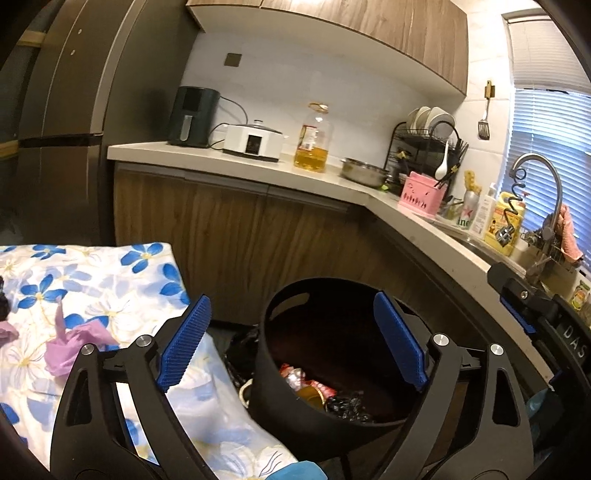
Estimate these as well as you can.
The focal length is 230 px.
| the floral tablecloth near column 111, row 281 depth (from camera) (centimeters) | 27.4 |
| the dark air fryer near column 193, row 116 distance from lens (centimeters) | 85.3 |
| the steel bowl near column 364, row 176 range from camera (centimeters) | 105.6 |
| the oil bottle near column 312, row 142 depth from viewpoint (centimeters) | 98.6 |
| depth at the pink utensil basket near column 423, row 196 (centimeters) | 68.5 |
